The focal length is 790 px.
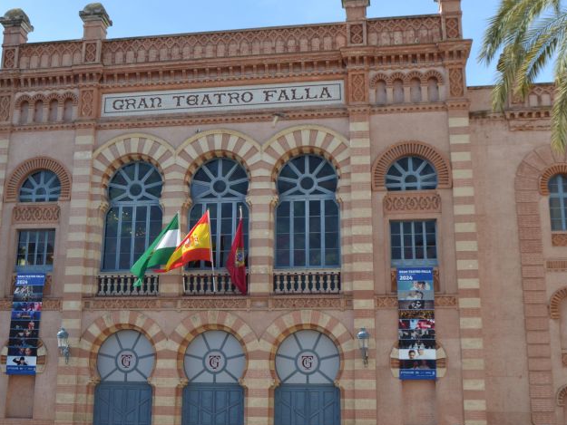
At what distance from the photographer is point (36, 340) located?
2514cm

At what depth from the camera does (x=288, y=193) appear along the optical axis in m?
25.8

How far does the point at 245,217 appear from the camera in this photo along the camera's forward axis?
1010 inches

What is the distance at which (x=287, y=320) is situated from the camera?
79.4ft

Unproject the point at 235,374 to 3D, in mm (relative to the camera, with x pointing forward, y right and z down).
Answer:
(24454, -1502, 5066)

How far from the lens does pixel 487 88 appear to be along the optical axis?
26.5 meters

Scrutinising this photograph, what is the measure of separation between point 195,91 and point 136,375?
981 centimetres

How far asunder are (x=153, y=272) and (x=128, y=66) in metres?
7.33

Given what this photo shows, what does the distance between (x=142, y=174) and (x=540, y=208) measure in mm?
13048

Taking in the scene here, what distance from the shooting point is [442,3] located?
26.4 meters

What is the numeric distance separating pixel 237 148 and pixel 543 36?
1065cm

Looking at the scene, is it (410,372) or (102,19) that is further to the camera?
(102,19)

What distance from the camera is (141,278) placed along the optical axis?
24.3 m

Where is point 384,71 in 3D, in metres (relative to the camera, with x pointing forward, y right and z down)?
(26.09, 3.29, -4.64)

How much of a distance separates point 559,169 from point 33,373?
18.0 m

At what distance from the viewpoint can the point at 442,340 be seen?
23.7m

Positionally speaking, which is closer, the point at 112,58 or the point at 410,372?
the point at 410,372

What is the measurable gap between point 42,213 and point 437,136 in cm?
1340

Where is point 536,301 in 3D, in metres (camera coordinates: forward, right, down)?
(24.58, 7.71, 2.72)

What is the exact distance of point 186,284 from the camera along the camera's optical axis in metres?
25.2
